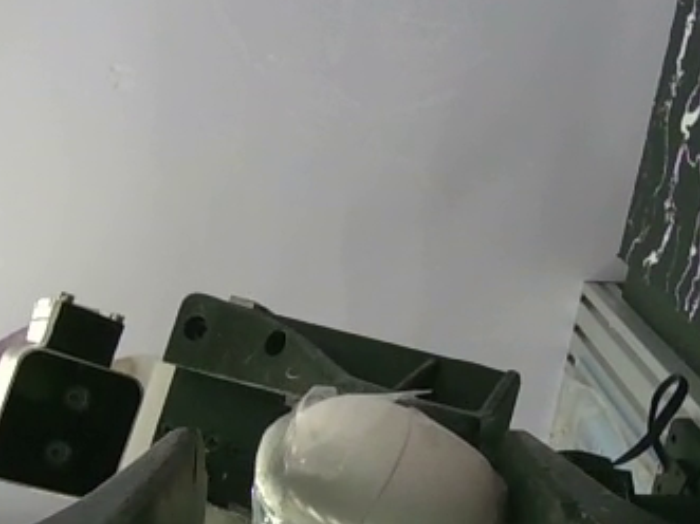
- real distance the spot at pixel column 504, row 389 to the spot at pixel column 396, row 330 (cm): 52.7
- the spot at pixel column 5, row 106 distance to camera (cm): 63.7
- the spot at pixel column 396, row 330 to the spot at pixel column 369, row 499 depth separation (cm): 61.7
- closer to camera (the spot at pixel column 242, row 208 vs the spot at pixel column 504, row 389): spot at pixel column 504, row 389
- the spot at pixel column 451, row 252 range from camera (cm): 71.7
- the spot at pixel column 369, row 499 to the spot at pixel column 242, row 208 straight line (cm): 57.5
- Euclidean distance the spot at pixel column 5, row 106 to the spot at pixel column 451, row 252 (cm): 37.3
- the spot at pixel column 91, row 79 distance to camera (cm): 63.7
